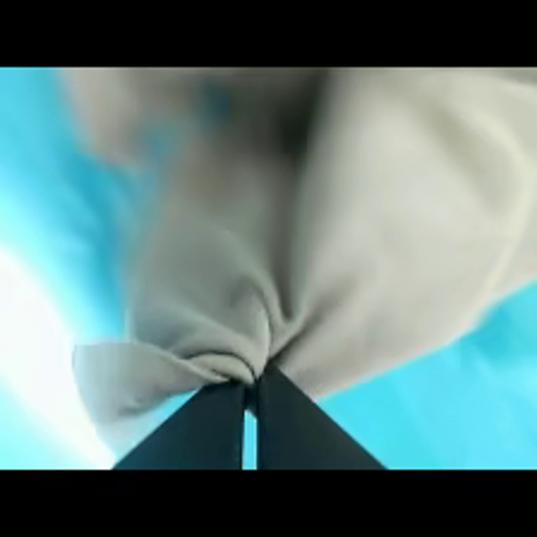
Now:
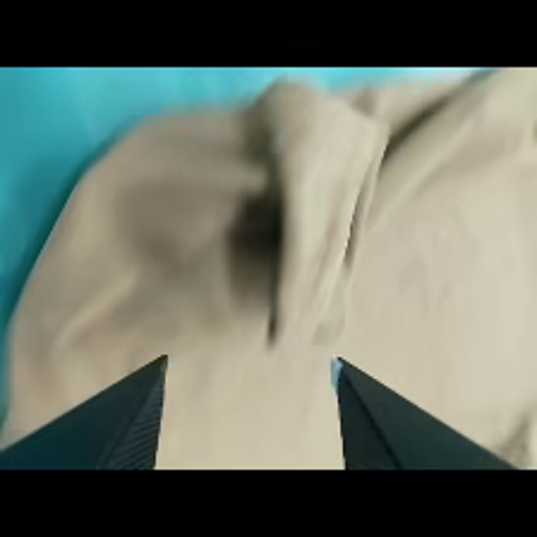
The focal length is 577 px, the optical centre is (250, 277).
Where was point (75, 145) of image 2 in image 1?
out of view
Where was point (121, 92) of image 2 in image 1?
out of view
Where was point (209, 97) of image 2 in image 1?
out of view
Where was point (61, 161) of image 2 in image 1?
out of view
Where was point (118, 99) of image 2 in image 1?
out of view
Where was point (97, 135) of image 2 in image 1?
out of view
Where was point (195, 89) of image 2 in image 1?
out of view
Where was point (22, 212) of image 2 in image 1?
out of view
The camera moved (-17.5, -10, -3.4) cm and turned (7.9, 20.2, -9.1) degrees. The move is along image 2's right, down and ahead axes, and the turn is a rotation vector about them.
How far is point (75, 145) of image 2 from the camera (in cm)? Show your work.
In image 1: out of view, so can't triangulate
Depth ≈ 27.7 cm
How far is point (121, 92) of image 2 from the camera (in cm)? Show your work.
In image 1: out of view, so can't triangulate
Depth ≈ 28.7 cm
